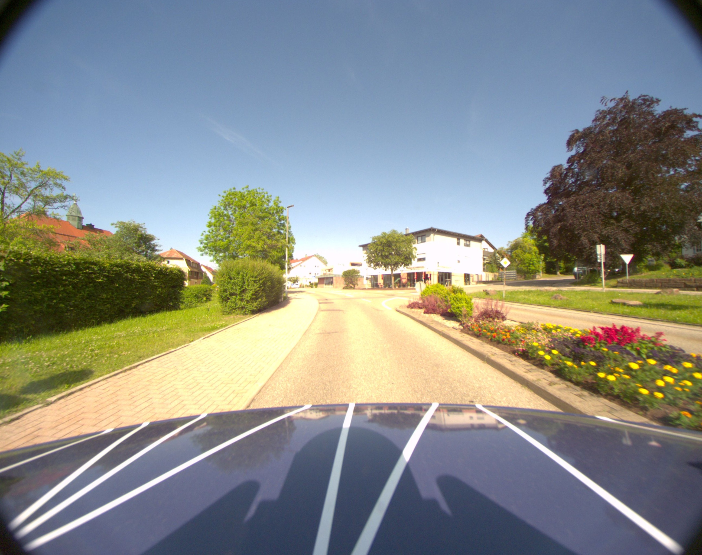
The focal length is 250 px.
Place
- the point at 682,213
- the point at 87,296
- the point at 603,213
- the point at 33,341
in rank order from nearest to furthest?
the point at 33,341 < the point at 87,296 < the point at 682,213 < the point at 603,213

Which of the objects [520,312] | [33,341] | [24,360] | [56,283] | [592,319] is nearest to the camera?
[24,360]

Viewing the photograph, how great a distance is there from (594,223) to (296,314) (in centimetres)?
2514

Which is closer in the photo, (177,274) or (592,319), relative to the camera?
(592,319)

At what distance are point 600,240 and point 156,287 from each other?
108ft

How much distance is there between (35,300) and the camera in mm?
6187

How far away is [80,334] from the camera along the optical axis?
7160 mm

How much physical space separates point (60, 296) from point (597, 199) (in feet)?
113

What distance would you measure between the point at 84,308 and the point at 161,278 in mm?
3258

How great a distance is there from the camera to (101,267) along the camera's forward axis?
807 cm

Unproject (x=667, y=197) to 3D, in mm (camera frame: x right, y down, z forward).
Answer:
(24073, -6273, 18854)

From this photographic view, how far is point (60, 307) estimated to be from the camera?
677 centimetres

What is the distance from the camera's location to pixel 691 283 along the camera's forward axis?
54.0 ft

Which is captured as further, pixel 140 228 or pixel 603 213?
pixel 603 213

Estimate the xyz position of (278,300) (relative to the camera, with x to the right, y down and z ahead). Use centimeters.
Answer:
(-410, 112, 1360)

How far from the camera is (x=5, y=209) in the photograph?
23.2 m

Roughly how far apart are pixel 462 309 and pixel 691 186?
2639 centimetres

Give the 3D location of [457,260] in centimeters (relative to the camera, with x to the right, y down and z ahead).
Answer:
(1713, -325, 4034)

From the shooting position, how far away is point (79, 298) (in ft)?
23.9

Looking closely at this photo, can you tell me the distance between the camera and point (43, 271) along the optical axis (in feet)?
21.1

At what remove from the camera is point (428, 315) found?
892 centimetres

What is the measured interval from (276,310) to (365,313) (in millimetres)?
4237
